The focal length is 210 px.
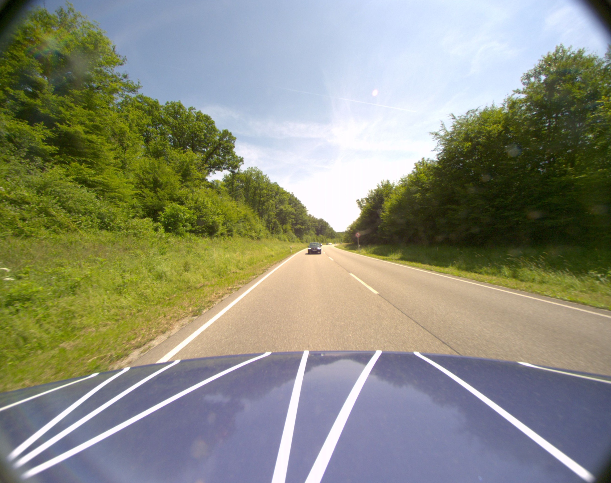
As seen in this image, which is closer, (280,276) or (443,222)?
(280,276)

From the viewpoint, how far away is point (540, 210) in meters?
11.3

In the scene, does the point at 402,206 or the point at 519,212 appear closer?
the point at 519,212

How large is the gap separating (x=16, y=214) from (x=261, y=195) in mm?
52971

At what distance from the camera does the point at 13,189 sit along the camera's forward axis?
8.07 metres

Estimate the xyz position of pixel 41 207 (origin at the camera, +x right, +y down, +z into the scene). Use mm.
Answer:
(-10125, -1389, 8184)

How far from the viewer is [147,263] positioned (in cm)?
883

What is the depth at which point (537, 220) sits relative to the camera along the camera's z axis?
11.8 m

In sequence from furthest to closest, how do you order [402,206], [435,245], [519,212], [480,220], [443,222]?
[402,206] > [435,245] > [443,222] > [480,220] > [519,212]

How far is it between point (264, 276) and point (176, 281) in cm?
402

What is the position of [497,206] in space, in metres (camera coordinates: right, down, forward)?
(12.89, -2.51, 14.45)

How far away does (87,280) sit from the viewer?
5926 mm

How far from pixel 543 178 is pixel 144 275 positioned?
64.7 feet

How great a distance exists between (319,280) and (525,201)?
13.5m

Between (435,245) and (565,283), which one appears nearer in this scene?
(565,283)

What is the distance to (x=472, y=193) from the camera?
1590 centimetres

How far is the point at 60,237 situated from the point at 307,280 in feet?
32.7

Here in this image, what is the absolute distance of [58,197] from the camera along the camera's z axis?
9128mm

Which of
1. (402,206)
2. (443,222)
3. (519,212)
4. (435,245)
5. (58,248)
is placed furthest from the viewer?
(402,206)

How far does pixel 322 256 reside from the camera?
78.5 ft

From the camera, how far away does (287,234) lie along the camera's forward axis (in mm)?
77818

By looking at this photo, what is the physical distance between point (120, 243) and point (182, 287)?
5.46 m

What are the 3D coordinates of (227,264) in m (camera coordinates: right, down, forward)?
(-4.97, 1.30, 13.40)
